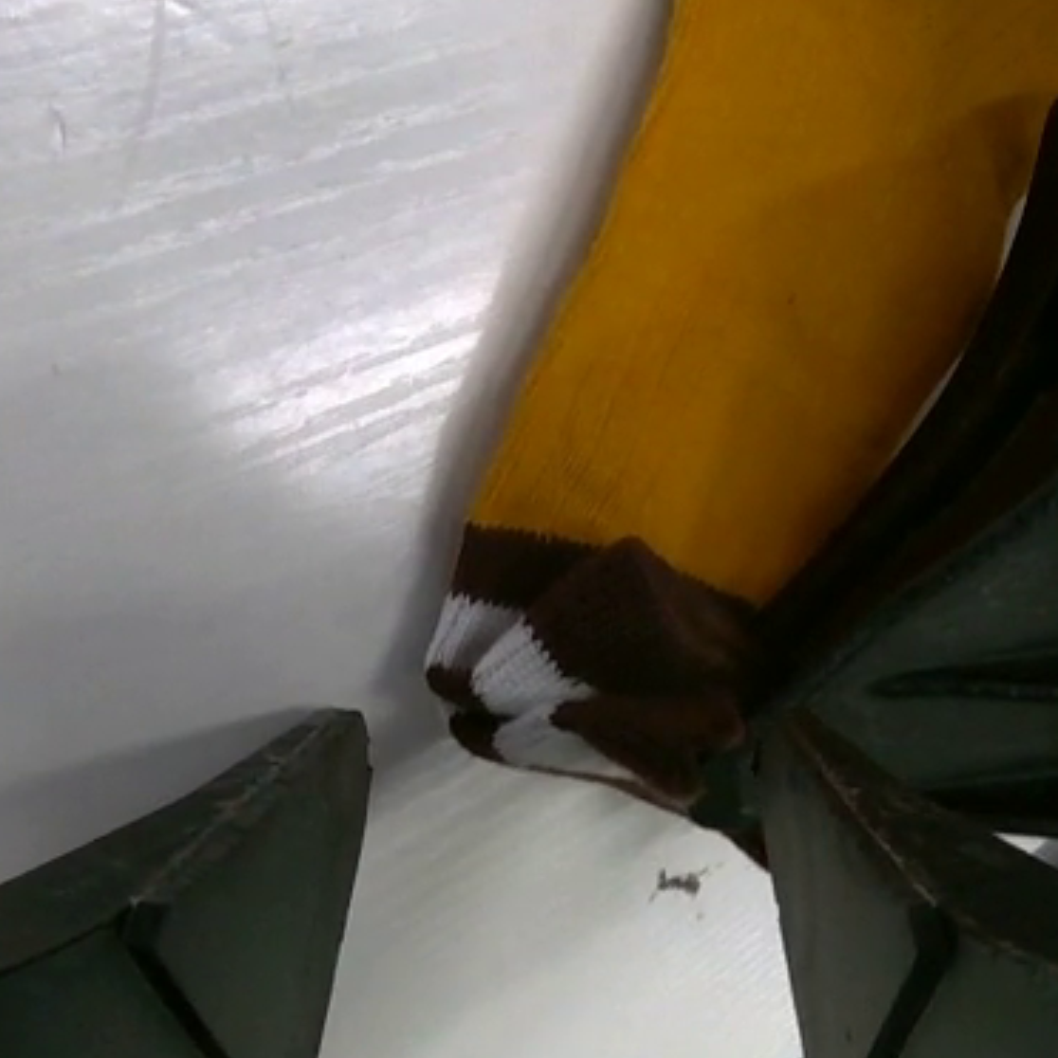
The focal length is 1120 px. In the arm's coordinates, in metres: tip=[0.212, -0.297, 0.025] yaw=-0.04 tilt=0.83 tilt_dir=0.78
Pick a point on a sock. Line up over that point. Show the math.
Sock: pixel (775, 302)
Going straight down, the gripper lands at: (558, 725)
Gap right in the image ≈ 0.052 m
Gap up in the image ≈ 0.052 m
Image right, in the arm's axes = (cos(yaw), sin(yaw)) = (cos(-0.04), sin(-0.04)) = (0.999, -0.040)
Image up, in the arm's axes = (-sin(yaw), cos(yaw)) = (0.040, 0.999)
Move = gap right * image right + gap up * image up = 0.052 * (0.999, -0.040) + 0.052 * (0.040, 0.999) = (0.054, 0.050) m
Goal = tip + move = (0.212, -0.297) + (0.054, 0.050) = (0.266, -0.247) m
Length of the move = sqrt(0.054^2 + 0.050^2) = 0.074 m
Lined up already (within 0.02 m)? 0.074 >= 0.02, so no
